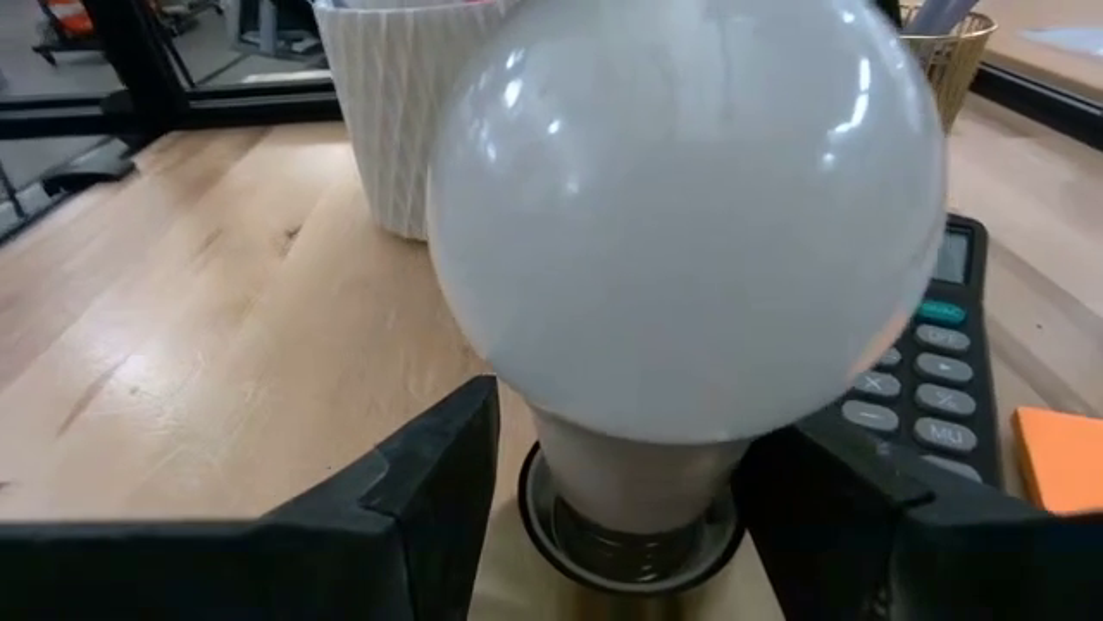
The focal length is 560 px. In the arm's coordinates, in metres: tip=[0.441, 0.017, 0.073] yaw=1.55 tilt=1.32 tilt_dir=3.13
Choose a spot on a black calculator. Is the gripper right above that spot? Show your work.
Black calculator: at (948, 373)
Going straight down, the gripper lands at: (601, 605)
Offset right in the image: about 0.117 m
Offset up in the image: about 0.058 m
Image right, in the arm's axes = (cos(yaw), sin(yaw)) = (cos(1.55), sin(1.55)) = (0.021, 1.000)
Image up, in the arm's axes = (-sin(yaw), cos(yaw)) = (-1.000, 0.021)
Move = offset right * image right + offset up * image up = 0.117 * (0.021, 1.000) + 0.058 * (-1.000, 0.021) = (-0.056, 0.118) m
New position = tip + move = (0.441, 0.017) + (-0.056, 0.118) = (0.385, 0.135) m
Distance to move = sqrt((-0.056)^2 + 0.118^2) = 0.131 m
Lined up (within 0.02 m)? 0.131 >= 0.02, so no
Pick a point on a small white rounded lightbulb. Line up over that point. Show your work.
Small white rounded lightbulb: at (691, 225)
Going straight down, the gripper lands at: (601, 605)
Offset right in the image: about 0.005 m
Offset up in the image: about -0.032 m, after correcting for the viewing angle (in raw pixels, the point is above the landing spot)
Image right, in the arm's axes = (cos(yaw), sin(yaw)) = (cos(1.55), sin(1.55)) = (0.021, 1.000)
Image up, in the arm's axes = (-sin(yaw), cos(yaw)) = (-1.000, 0.021)
Move = offset right * image right + offset up * image up = 0.005 * (0.021, 1.000) + (-0.032) * (-1.000, 0.021) = (0.032, 0.004) m
New position = tip + move = (0.441, 0.017) + (0.032, 0.004) = (0.473, 0.021) m
Distance to move = sqrt(0.032^2 + 0.004^2) = 0.032 m
Already lined up (within 0.02 m)? 0.032 >= 0.02, so no
